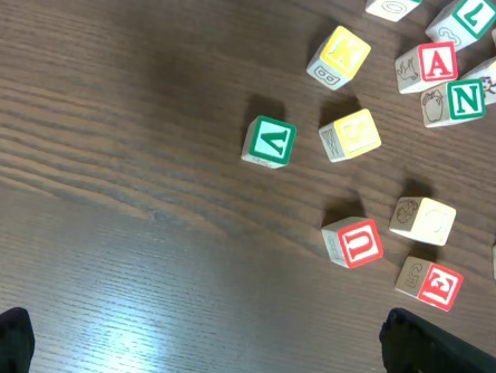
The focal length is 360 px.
In standard pixel coordinates, does the pale block at [422, 218] have a smaller x-coordinate than the yellow block at [347, 50]? no
Should a gripper that must stay clear of the pale block at [422, 218] avoid moving right from the yellow block at [347, 50], as seen by the camera? yes
If y increases upward from the bottom of the image, is the y of the yellow block at [347, 50] minus the y of the pale block at [422, 218] negative or positive? positive
